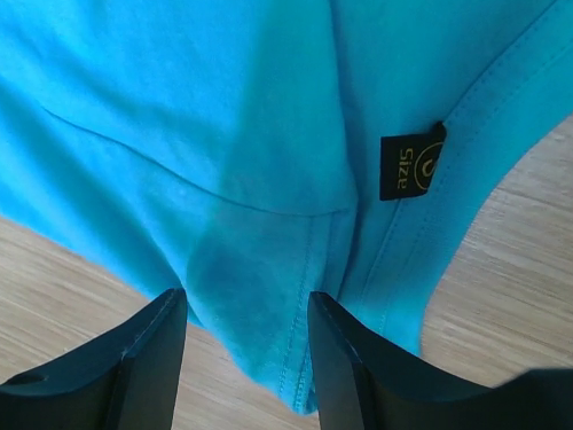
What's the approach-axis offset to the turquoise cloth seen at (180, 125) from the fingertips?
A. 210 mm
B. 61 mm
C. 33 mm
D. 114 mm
C
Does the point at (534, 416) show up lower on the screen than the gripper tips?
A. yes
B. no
A
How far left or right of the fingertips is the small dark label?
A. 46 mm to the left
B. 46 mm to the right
B
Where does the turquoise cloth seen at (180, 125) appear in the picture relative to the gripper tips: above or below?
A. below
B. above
B
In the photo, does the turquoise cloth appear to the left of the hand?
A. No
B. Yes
B
